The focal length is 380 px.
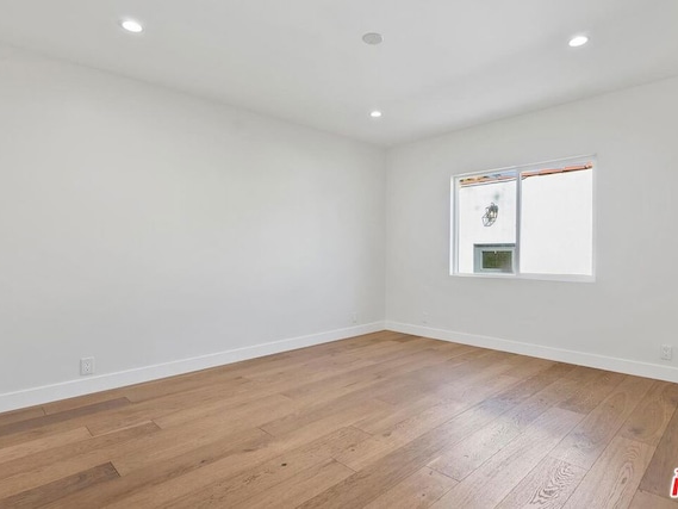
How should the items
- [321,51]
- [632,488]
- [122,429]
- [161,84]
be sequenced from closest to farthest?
[632,488], [122,429], [321,51], [161,84]

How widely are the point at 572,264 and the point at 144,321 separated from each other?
4183 millimetres

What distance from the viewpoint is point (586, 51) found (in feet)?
9.26

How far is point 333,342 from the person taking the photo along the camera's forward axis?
15.7ft

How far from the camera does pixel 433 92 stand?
358 centimetres

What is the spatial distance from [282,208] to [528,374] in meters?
3.05

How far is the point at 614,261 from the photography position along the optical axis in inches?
139

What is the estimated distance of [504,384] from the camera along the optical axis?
3.22 m

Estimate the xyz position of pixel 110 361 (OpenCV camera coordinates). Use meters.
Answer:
(-1.91, 0.90, 3.22)

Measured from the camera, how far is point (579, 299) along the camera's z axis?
3.75 meters

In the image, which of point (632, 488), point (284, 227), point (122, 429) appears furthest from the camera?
point (284, 227)

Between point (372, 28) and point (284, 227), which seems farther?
point (284, 227)

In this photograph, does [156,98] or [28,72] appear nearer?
[28,72]

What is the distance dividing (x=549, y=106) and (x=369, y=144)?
2.28 meters

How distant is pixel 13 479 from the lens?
1917 mm

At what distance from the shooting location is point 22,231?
2.85 m

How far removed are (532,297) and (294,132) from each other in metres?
3.27

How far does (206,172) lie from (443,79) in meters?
2.38

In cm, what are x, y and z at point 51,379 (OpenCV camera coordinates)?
(-220, 96, 296)

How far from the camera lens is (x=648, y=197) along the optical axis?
3338mm

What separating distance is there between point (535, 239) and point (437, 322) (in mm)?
1592

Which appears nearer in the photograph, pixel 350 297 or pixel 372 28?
pixel 372 28

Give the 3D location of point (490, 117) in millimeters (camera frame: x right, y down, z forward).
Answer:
(1710, -1547, 4254)
